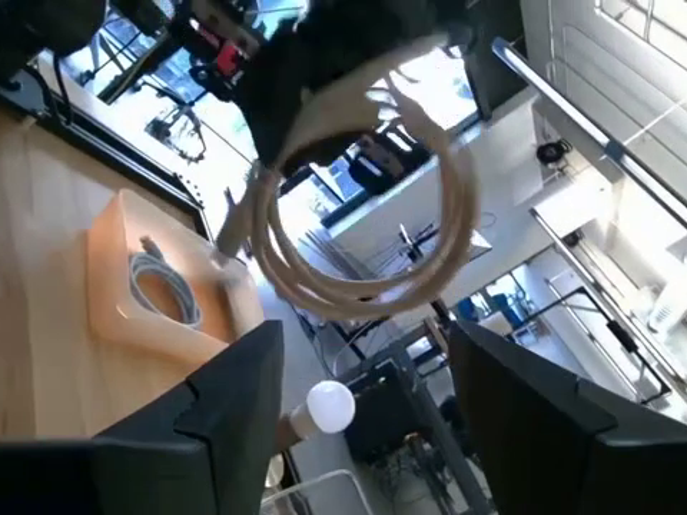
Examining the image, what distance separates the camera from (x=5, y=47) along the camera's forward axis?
51.7cm

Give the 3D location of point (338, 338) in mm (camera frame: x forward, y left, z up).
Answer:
(3632, 41, -635)

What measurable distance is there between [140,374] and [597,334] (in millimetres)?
4342

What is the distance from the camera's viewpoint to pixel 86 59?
9.430 ft

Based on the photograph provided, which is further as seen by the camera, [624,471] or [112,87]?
[112,87]

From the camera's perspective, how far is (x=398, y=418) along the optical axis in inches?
115.16

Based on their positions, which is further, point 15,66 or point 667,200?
point 667,200

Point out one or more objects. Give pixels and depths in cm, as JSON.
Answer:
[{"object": "orange bin", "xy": [120, 309], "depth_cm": 45.1}]

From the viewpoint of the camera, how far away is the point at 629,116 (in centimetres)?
395.0

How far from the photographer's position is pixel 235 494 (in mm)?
68

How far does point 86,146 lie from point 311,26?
1.713 feet

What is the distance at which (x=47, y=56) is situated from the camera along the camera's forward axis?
0.677m

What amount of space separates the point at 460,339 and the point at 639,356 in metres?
4.076

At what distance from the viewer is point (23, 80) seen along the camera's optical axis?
0.582 meters

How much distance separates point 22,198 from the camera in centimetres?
49.3

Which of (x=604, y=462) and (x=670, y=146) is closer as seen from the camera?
(x=604, y=462)

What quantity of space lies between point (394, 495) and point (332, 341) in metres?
1.159

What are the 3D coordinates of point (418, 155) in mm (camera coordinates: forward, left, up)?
(315, -51, 69)
